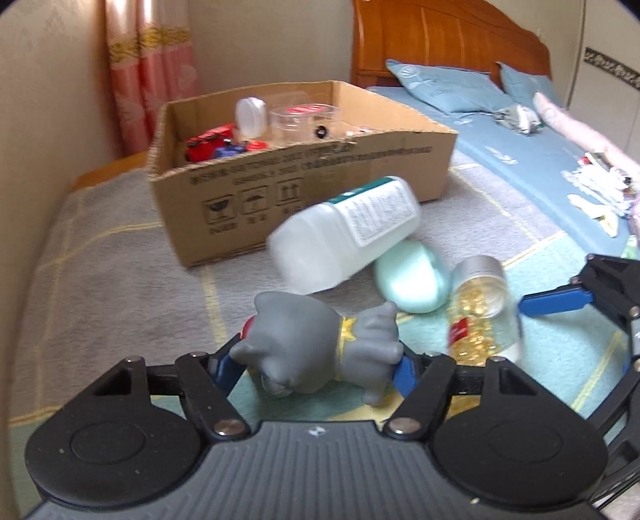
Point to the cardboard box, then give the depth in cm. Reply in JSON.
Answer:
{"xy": [288, 187], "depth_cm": 19.6}

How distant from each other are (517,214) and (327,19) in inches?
51.21

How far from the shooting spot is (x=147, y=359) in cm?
15.4

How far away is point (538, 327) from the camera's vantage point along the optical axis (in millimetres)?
175

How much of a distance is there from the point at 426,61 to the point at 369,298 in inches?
57.40

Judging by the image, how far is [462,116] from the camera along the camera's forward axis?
3.021ft

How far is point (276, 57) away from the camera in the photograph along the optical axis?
3.532ft

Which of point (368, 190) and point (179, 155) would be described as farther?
point (179, 155)

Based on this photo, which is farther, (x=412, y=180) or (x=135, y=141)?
(x=135, y=141)

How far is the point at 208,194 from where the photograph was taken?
0.172 meters

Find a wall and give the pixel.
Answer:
[48, 119]

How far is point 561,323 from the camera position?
177 millimetres

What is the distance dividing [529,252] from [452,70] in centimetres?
137.3

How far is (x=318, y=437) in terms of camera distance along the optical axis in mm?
54

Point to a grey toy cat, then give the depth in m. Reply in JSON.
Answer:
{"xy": [324, 346], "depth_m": 0.125}

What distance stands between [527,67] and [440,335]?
222.4 centimetres

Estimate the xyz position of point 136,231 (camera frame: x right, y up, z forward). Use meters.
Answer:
(-0.159, 0.033, 0.229)

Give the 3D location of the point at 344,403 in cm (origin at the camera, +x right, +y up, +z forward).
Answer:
(1.4, -7.0, 14.5)

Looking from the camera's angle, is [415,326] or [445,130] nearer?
[415,326]

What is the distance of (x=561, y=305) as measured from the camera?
157mm
